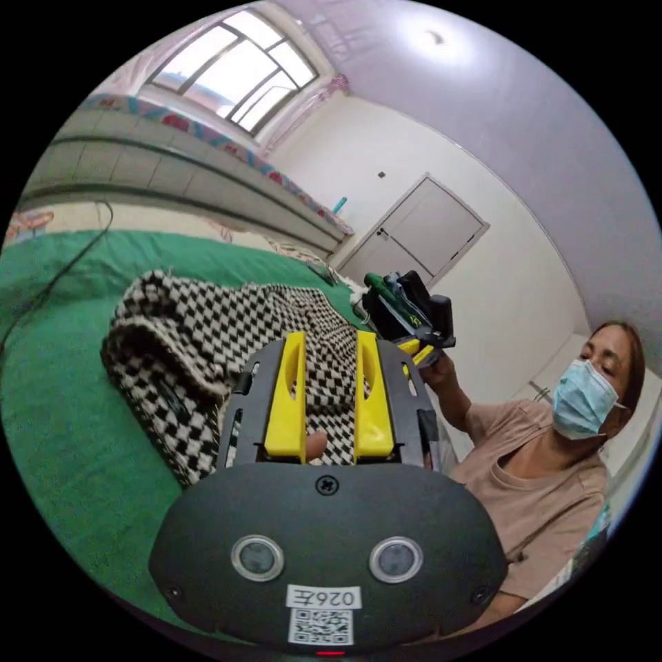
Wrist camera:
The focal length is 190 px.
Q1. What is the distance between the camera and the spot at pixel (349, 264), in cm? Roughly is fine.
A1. Estimated at 269 cm.

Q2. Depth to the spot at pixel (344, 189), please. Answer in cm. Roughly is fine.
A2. The camera is 243 cm from the spot at pixel (344, 189).

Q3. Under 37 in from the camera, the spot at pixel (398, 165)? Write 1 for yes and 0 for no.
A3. 0

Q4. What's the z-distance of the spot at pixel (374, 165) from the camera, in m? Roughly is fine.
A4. Close to 2.21 m.

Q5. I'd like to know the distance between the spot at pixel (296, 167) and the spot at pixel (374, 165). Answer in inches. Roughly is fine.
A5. 51 in or so.

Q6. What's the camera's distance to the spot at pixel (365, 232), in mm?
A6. Looks like 2516 mm.

